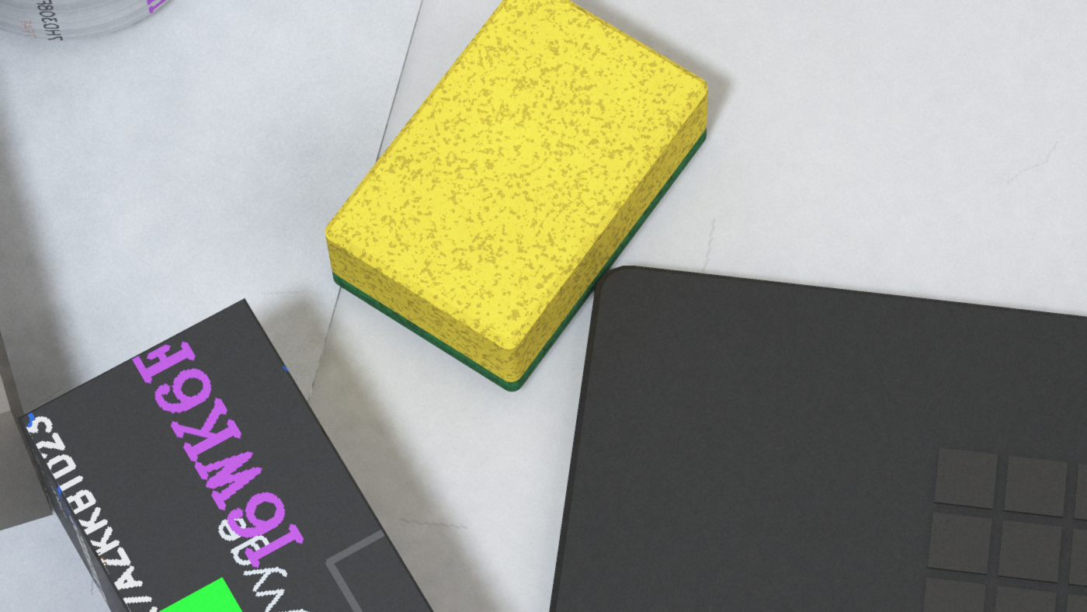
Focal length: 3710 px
Question: Depth of the sponge seen at x=518, y=185 from the viewer in inches? Tell me briefly.
Answer: Approximately 40.4 in.

Question: what depth is point x=73, y=578 at
I need it in inches. Tell me briefly.
Answer: 40.0 in from the camera.

Question: how far apart point x=429, y=151 and the sponge seen at x=518, y=185
I need it in inches. Tell me briefly.
Answer: About 1.1 in.

Question: How far does point x=974, y=509 lie from the point of view of this shot in inches? Tell me briefly.
Answer: Depth: 39.7 in.

Question: From this vantage point, how far off is point x=436, y=147 in inches? Tell me briefly.
Answer: Approximately 40.6 in.

